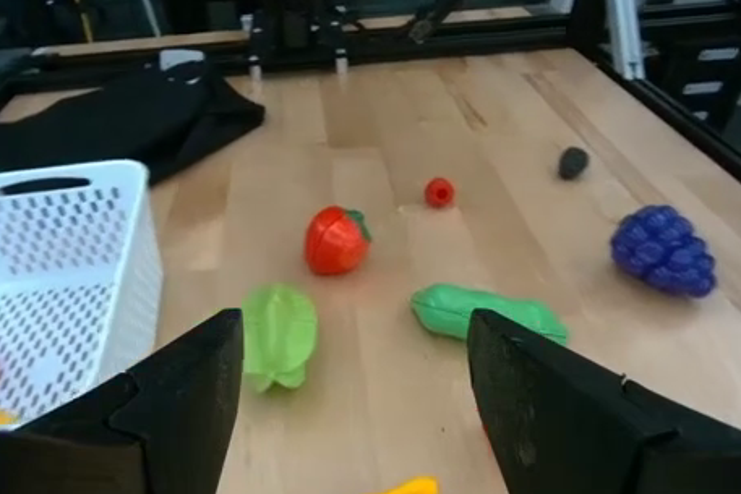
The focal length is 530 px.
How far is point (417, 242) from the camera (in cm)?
39.1
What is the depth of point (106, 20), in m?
2.744
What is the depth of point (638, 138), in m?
0.490
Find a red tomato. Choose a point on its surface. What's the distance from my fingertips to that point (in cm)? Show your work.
Where the fingertips would meet: pixel (360, 333), depth ≈ 11.0 cm
Red tomato: pixel (336, 245), depth ≈ 34.9 cm
Forward = object depth - fingertip depth = 34.9 - 11.0 = 23.9 cm
Right of the fingertips ≈ 0.7 cm
Down from the fingertips ≈ -1.7 cm
Straight-line distance = √(forward² + right² + down²) = √(23.9² + 0.7² + (-1.7)²) = 24.0 cm
